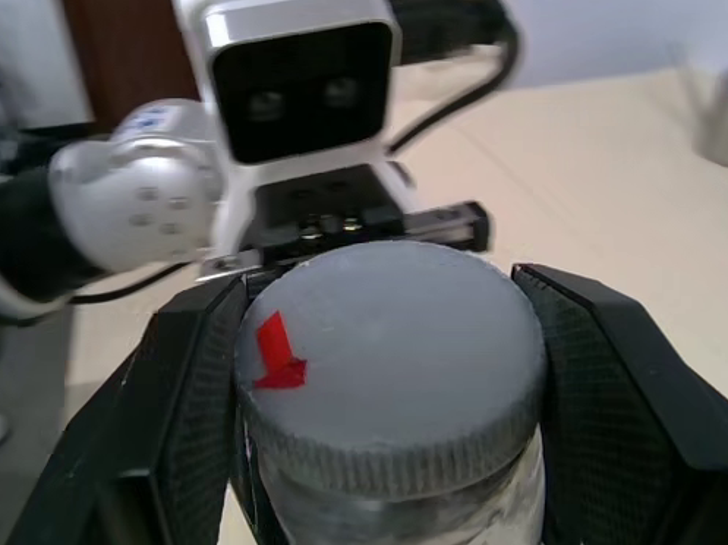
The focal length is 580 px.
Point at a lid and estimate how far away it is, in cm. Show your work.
Location: (381, 359)
Opposite edges: (236, 369), (544, 369)
Size in pixels = 544 - 236 = 308 px
Actual size ≈ 4.4 cm
Distance = focal length × actual size / size in pixels = 580 × 4.4 / 308 = 8.3 cm
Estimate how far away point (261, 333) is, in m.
0.089
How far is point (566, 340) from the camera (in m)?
0.081
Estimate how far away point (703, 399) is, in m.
0.062
